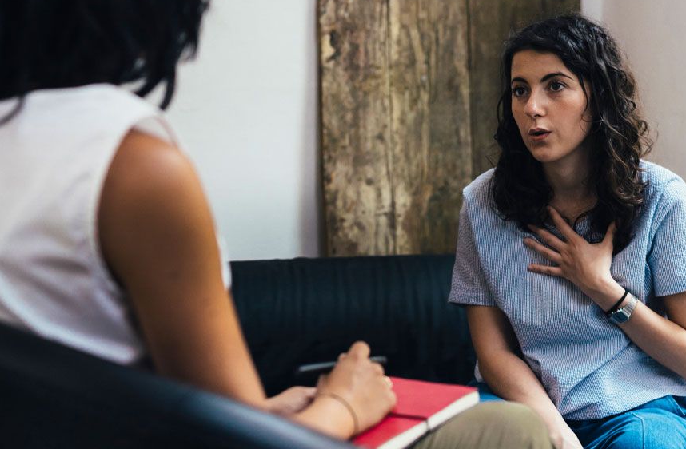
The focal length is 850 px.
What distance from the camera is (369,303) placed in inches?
92.3

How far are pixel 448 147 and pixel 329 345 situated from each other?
0.87m

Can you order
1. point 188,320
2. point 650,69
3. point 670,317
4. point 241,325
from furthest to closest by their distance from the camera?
point 650,69
point 241,325
point 670,317
point 188,320

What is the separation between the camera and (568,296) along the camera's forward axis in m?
1.76

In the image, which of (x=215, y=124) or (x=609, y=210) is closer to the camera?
(x=609, y=210)

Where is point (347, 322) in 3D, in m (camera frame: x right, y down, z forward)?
(0.01, 0.27, 2.32)

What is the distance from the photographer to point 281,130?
2.72 meters

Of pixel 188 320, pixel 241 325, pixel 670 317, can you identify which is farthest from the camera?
pixel 241 325

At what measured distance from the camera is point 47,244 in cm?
72

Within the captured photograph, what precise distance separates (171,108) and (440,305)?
1.02 meters

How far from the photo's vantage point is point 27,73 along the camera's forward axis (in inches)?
30.9

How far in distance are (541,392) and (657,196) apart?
0.47 m

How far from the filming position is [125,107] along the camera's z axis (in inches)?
29.2

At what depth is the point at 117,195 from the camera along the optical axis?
702 mm

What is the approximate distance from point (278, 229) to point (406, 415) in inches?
70.9

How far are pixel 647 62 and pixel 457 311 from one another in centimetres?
101

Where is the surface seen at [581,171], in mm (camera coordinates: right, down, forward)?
(520, -116, 1848)

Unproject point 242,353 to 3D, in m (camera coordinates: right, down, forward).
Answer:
(-0.09, 0.12, 0.78)

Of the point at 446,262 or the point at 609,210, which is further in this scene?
the point at 446,262

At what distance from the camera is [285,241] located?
2760 millimetres

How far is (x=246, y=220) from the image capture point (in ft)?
8.88

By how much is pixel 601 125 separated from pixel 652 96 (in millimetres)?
952

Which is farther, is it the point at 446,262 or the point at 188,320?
the point at 446,262
